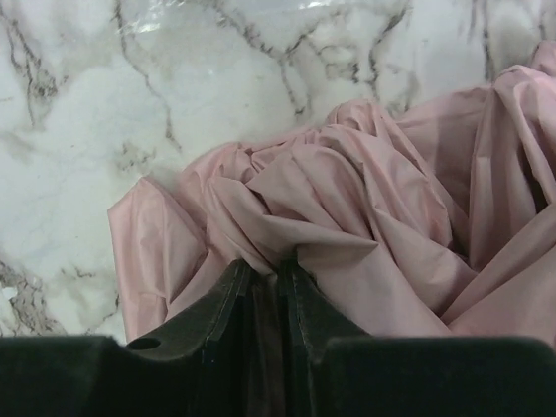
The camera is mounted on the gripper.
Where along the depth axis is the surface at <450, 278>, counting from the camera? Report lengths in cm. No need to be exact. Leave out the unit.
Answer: 11
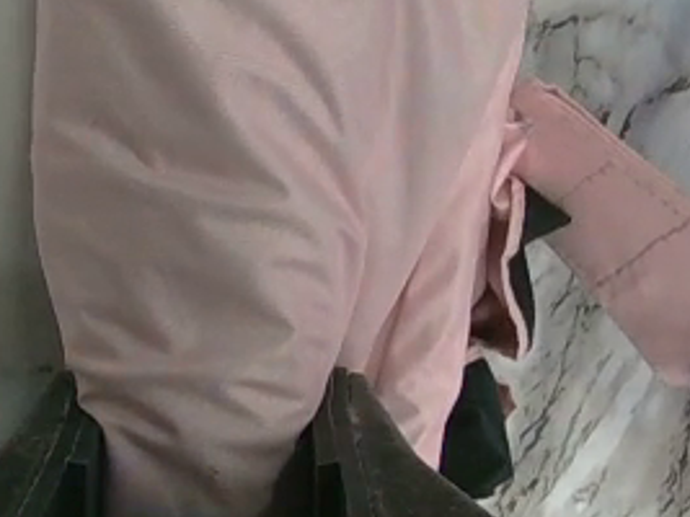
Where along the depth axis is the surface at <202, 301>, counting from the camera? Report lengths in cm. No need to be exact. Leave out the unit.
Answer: 12
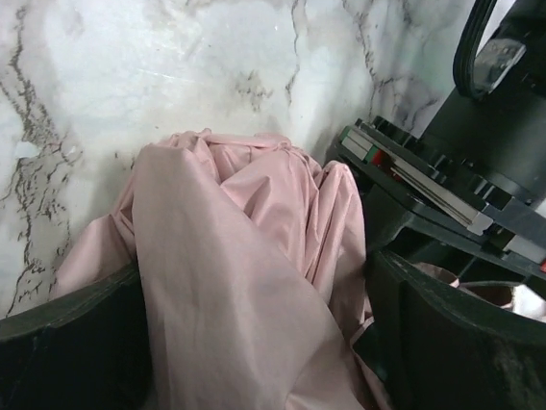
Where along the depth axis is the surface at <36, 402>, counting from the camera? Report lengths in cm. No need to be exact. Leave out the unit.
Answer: 7
